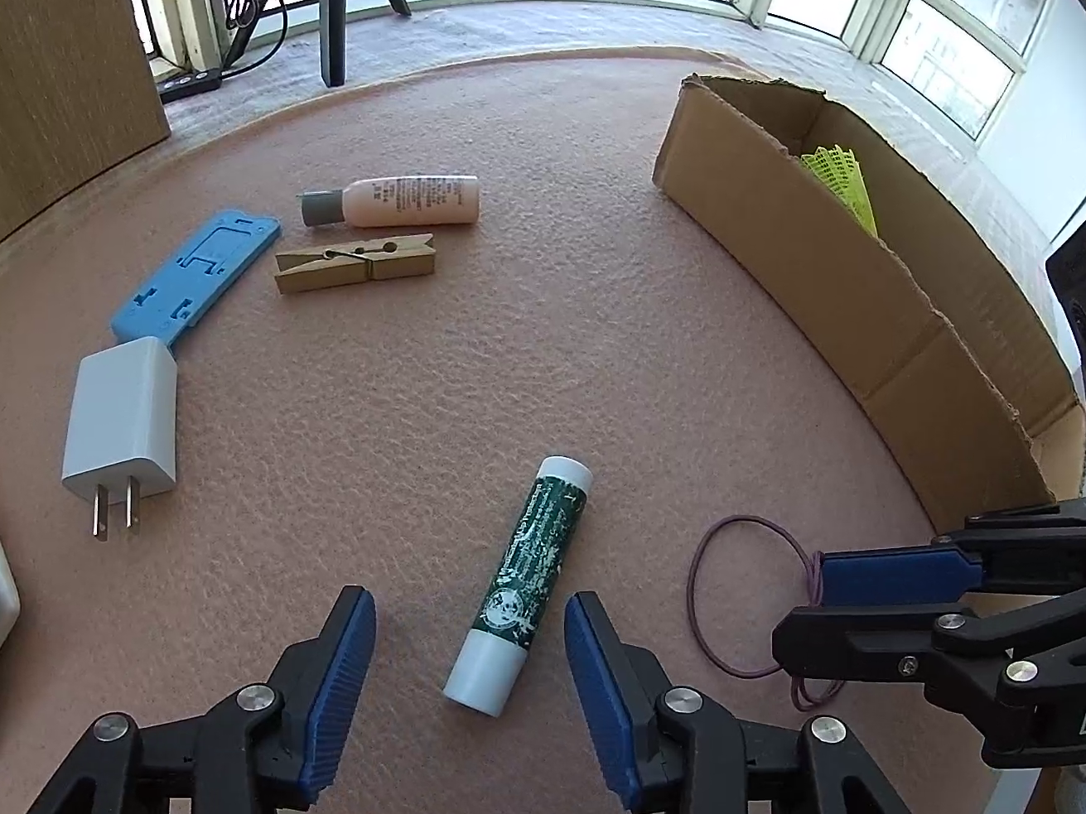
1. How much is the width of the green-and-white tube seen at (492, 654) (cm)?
approximately 1.4 cm
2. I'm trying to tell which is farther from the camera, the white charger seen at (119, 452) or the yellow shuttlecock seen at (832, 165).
the yellow shuttlecock
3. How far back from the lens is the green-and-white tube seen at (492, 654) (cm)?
approximately 11.7 cm
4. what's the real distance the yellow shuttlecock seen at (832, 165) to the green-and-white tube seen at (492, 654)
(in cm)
approximately 26.3 cm
